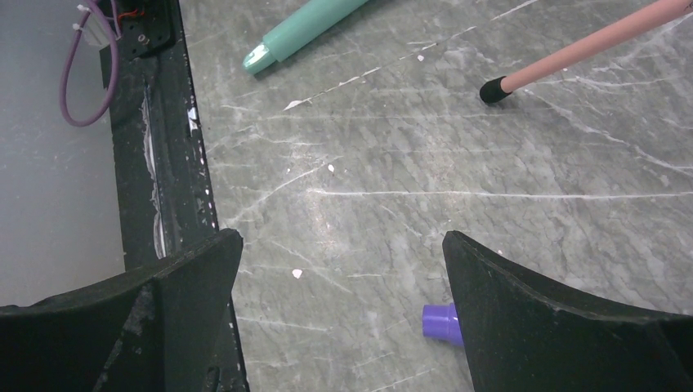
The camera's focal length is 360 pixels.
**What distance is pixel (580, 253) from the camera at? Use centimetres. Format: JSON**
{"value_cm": 27.8}

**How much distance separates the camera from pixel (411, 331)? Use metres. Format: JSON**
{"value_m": 0.297}

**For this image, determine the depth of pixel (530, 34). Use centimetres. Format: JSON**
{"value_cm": 33.1}

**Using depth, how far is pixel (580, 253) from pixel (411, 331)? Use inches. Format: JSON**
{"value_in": 5.9}

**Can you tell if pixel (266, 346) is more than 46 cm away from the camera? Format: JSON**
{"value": false}

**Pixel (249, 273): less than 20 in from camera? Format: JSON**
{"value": true}

